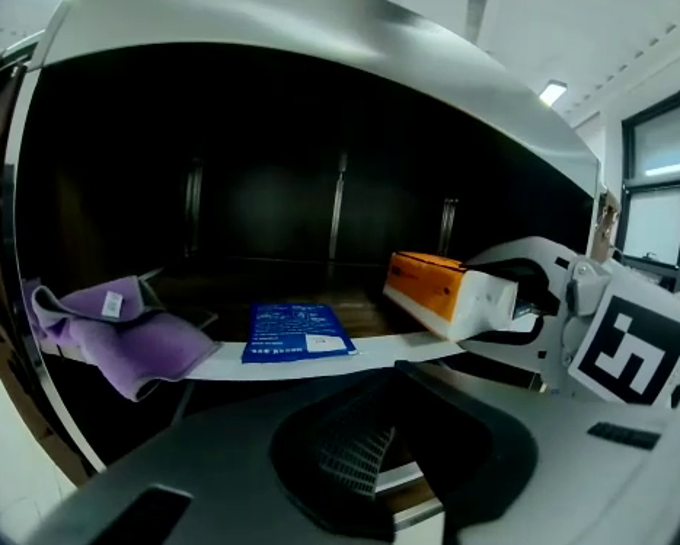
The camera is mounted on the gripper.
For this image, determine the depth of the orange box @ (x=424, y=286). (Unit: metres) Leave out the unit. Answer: 0.219
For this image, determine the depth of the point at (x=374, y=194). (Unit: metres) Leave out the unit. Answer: 0.580
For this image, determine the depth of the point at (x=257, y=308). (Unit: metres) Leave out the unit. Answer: 0.253
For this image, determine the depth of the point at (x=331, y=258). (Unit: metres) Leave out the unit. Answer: 0.598
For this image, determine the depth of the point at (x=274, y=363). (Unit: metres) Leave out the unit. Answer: 0.179
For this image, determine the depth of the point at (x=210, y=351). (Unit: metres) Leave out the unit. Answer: 0.177
